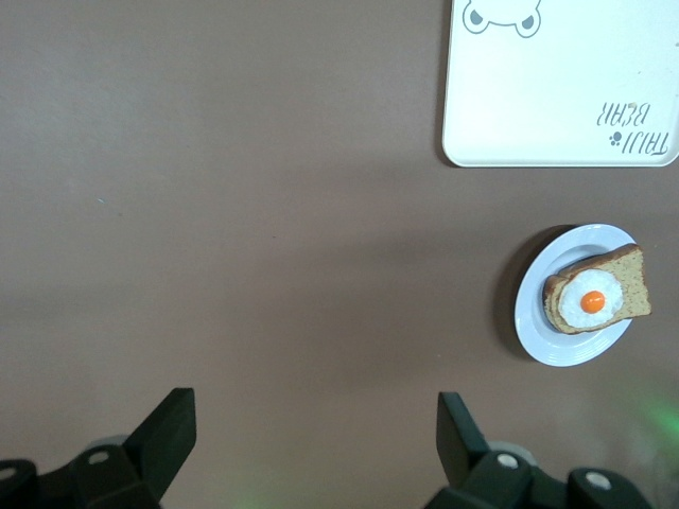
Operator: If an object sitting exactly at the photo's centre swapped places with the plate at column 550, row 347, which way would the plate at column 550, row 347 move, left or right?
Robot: Left
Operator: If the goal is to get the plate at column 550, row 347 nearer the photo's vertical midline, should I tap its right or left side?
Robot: Right
